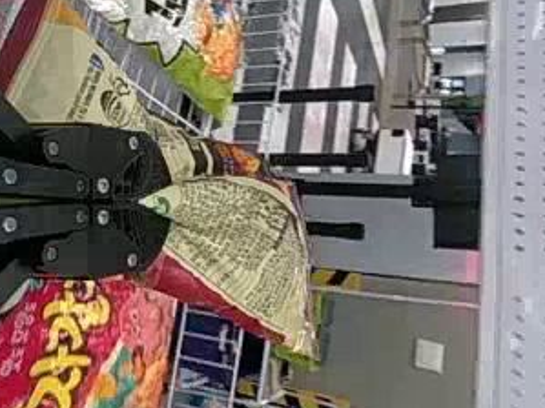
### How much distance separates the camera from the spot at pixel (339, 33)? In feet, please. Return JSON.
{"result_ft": 13.4}

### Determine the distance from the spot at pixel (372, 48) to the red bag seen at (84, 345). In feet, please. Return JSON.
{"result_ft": 19.8}

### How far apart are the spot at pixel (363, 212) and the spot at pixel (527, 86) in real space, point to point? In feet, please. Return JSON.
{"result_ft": 5.8}

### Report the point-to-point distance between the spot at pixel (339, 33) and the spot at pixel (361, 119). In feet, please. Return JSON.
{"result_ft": 5.9}

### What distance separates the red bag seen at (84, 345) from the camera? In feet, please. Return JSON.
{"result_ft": 1.0}

